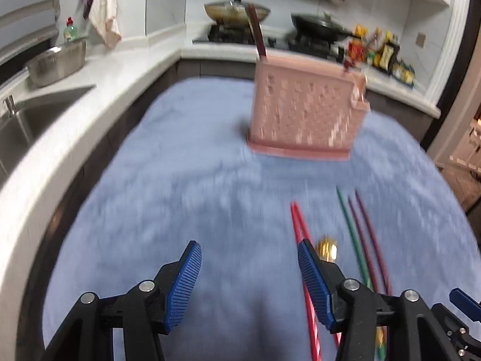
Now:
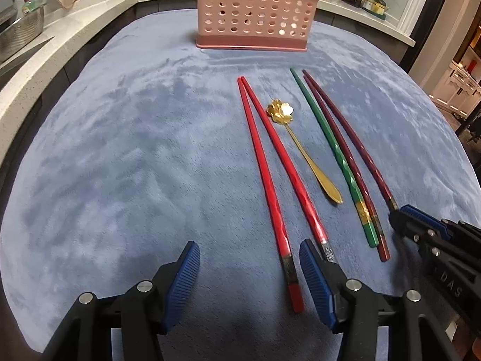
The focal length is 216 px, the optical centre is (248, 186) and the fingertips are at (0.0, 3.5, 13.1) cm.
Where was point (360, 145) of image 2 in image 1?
[386, 274]
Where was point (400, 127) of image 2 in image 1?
[423, 245]
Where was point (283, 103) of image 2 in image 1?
[331, 242]
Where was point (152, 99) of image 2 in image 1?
[211, 221]
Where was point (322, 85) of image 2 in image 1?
[363, 211]
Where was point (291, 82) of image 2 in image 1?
[337, 208]
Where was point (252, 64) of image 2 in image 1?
[303, 182]
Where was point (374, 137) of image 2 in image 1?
[399, 262]
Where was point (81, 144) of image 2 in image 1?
[142, 260]
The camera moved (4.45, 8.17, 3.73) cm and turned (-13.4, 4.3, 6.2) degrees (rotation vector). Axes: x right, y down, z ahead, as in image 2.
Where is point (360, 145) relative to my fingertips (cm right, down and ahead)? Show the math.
Match in image 1: (386, 274)
Lens distortion: too large to triangulate
Depth by eye ≈ 19.8 cm
Right of the camera ≈ 11.6 cm
Down from the camera ≈ -4.2 cm
Offset = (right, down, depth) − fingertips = (11.6, -4.2, 19.8) − (0.0, 3.5, 13.1) = (11.6, -7.7, 6.7) cm
Between the fingers? no
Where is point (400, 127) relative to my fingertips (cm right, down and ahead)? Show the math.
Match in image 1: (423, 245)
Lens distortion: too large to triangulate
Depth by eye ≈ 23.2 cm
Right of the camera ≈ 20.8 cm
Down from the camera ≈ -8.0 cm
Offset = (right, down, depth) − fingertips = (20.8, -8.0, 23.2) − (0.0, 3.5, 13.1) = (20.8, -11.5, 10.1) cm
Between the fingers? no
